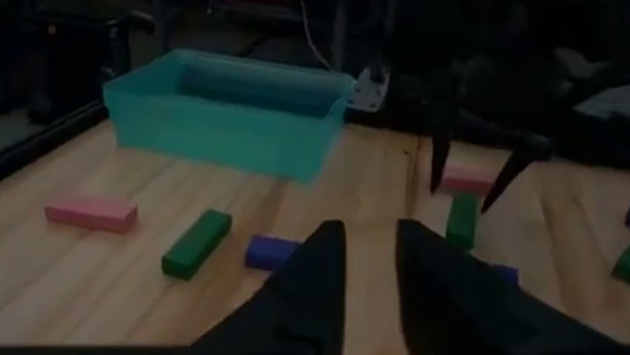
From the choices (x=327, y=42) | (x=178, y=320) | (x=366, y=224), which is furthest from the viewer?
(x=327, y=42)

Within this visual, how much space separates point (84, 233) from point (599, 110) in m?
0.71

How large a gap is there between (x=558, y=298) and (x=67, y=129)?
542mm

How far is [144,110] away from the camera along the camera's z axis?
0.55 metres

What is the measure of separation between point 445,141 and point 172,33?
3511 mm

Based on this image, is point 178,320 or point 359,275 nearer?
point 178,320

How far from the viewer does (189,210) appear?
481 millimetres

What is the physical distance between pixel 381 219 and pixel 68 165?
0.34 metres

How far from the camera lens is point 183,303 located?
37.4 centimetres

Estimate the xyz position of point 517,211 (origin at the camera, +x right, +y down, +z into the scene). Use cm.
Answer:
(21.2, 3.5, 52.0)

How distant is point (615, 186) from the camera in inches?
22.93

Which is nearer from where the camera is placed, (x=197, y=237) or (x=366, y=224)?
(x=197, y=237)

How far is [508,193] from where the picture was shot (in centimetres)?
55.2

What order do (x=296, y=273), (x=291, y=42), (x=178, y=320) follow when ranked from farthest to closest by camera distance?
(x=291, y=42) → (x=178, y=320) → (x=296, y=273)

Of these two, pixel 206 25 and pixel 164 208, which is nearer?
pixel 164 208

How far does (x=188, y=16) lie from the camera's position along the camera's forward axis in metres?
4.01

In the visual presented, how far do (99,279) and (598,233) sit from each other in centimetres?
46.1

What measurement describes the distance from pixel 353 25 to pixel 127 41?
1.28 metres

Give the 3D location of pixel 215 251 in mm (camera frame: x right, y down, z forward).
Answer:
(-83, 62, 427)

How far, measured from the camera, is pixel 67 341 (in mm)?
336

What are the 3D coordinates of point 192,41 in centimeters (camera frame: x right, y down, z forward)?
(-87.6, -97.6, 356.6)

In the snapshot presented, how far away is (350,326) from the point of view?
365mm

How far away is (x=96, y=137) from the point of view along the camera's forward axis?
23.55 inches
